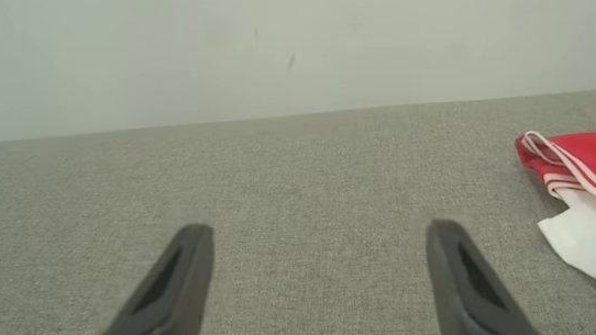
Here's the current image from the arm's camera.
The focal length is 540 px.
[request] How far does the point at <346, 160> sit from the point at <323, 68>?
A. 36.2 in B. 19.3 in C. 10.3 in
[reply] C.
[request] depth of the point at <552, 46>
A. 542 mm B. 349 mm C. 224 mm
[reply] A.
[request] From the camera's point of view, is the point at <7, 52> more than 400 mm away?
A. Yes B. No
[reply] A.
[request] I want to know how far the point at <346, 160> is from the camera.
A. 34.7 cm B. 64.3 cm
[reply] A.
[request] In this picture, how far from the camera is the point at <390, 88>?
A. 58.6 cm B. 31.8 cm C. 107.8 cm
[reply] A.
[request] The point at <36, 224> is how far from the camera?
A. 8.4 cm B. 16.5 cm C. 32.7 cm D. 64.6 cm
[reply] C.
